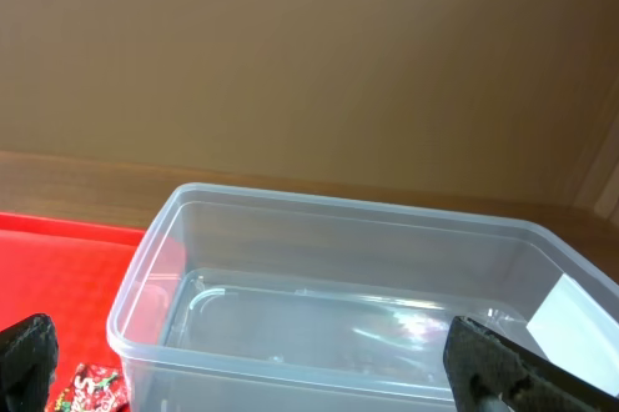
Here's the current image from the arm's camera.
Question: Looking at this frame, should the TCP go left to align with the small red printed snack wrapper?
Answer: yes

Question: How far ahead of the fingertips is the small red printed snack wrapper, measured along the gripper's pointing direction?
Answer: 10.9 cm

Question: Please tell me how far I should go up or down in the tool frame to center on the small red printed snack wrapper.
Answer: 16.1 cm down

